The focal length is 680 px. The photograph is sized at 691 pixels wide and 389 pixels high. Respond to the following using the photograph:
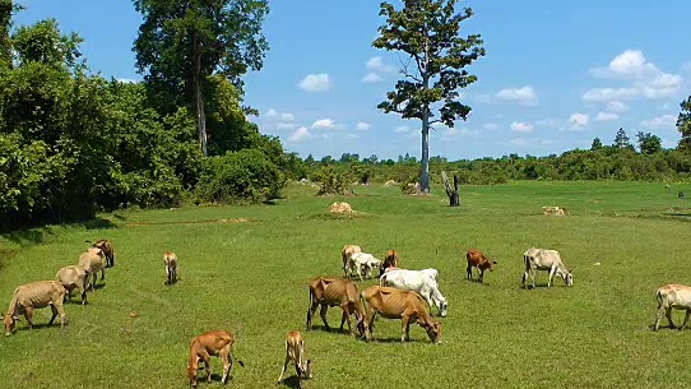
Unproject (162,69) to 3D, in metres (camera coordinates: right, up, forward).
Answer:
(-16.56, 11.32, 62.05)

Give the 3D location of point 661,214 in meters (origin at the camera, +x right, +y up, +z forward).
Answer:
(22.06, -1.43, 47.02)

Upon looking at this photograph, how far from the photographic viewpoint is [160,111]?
6266cm

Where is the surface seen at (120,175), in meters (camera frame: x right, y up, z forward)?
(-15.82, 1.35, 48.42)

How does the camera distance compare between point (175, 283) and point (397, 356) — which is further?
point (175, 283)

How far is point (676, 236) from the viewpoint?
3606cm

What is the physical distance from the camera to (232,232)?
3775cm

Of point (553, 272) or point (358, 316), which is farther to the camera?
point (553, 272)

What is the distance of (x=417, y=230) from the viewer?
1528 inches

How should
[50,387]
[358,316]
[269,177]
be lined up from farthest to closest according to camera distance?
1. [269,177]
2. [358,316]
3. [50,387]

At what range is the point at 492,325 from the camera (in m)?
18.6

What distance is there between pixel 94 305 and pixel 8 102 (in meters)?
21.9

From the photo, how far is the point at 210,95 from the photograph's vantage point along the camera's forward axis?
65.4m

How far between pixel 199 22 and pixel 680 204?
43.6 meters

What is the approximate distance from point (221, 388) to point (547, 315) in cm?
1015

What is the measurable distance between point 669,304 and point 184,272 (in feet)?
56.8

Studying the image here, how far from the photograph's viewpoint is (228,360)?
1432 centimetres

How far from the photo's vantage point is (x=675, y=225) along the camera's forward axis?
41509 mm

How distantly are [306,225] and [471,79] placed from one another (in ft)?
104

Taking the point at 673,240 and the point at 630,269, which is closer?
the point at 630,269

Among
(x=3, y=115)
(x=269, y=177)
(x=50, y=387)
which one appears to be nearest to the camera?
(x=50, y=387)

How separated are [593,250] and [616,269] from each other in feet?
16.1

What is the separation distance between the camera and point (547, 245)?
3320 cm
